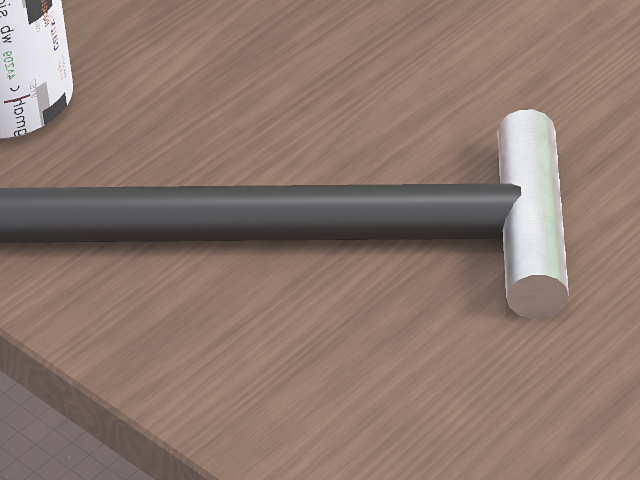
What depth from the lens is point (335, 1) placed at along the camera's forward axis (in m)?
1.13

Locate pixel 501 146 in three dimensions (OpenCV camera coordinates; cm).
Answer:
(8.4, -4.3, 101.9)

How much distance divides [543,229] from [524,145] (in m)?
0.06

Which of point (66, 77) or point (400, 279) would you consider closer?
point (400, 279)

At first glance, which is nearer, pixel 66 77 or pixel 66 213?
pixel 66 213

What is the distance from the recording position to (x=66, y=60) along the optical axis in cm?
106.1

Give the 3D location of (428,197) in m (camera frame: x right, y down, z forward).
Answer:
(0.048, -0.019, 0.986)

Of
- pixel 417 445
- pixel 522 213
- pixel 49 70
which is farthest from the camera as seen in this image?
pixel 49 70

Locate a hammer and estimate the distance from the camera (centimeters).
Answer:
(336, 213), 98.6 centimeters

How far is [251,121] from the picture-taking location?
1.07m

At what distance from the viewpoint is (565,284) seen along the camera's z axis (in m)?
0.95

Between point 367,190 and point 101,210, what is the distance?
120 millimetres

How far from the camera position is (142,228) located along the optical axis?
3.252 ft

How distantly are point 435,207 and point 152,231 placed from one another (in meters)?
0.13

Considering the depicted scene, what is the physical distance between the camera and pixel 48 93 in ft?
3.45

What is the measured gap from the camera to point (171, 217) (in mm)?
989

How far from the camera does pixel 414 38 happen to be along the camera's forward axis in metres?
1.11

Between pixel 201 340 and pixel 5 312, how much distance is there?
0.09 meters
